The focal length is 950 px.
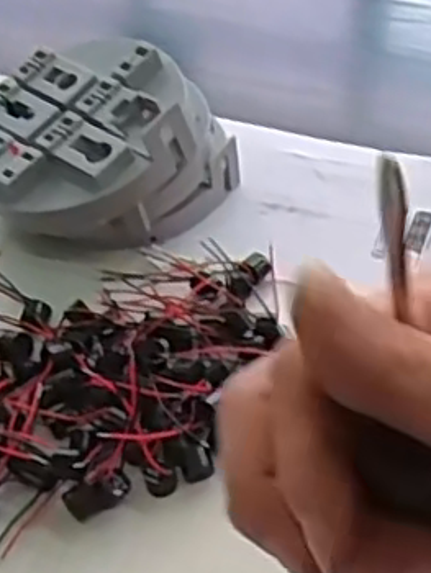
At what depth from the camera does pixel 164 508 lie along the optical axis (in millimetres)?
342

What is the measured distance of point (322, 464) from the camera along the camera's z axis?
0.201 meters

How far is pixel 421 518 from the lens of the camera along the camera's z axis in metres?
0.223

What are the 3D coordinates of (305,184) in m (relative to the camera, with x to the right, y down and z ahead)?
(0.045, -0.050, 0.469)

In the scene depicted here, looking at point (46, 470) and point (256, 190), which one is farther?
point (256, 190)

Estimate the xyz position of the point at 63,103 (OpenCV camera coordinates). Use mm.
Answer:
(-65, -79, 432)

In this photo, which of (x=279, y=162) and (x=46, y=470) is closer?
(x=46, y=470)

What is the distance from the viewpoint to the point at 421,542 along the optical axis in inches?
8.54

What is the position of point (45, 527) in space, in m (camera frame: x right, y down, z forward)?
(-0.061, 0.087, 0.341)

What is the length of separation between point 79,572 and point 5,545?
0.097ft

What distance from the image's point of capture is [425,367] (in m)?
0.191

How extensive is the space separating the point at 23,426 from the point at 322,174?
197 mm

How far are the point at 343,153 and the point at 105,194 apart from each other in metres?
0.134

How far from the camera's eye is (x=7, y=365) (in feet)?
1.268

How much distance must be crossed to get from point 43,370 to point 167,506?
0.249ft

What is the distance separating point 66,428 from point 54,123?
0.137 metres

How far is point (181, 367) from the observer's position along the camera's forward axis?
365 mm

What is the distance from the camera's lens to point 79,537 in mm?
336

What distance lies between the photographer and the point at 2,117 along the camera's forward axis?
0.438 metres

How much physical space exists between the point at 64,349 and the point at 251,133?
175 millimetres
